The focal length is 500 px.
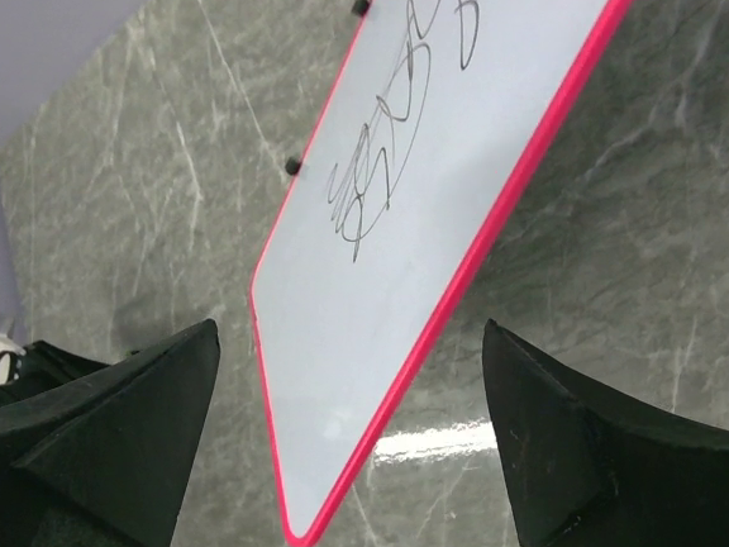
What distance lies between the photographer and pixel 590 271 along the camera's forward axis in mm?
351

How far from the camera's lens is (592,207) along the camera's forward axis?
0.348 meters

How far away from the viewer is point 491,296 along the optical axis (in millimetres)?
390

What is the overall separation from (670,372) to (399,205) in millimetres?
224

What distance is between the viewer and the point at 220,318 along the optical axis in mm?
554

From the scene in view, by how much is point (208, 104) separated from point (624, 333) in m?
0.472

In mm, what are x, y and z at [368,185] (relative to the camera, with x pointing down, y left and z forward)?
(-52, -3, 294)

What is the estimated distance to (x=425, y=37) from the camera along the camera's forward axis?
284mm

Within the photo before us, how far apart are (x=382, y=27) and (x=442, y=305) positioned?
25.8cm

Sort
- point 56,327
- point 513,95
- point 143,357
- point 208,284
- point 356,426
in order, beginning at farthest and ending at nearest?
point 56,327, point 208,284, point 356,426, point 513,95, point 143,357

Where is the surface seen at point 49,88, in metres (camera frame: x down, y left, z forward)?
(-0.271, 0.461, 0.721)

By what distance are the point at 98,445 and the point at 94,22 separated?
2.323 feet

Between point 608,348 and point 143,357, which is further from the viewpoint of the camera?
point 608,348

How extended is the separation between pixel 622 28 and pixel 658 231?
14.0 cm

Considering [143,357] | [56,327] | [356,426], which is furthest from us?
[56,327]

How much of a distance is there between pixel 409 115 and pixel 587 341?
0.207 metres

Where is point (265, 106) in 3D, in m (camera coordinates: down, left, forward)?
(-0.170, 0.102, 0.508)

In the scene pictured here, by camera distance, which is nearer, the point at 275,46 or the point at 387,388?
the point at 387,388

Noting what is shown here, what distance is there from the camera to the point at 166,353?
0.113 meters

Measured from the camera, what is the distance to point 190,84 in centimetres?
56.6

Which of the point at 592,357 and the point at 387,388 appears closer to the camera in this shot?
the point at 387,388

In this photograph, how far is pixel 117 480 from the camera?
0.291 feet

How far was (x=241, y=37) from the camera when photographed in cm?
52.1
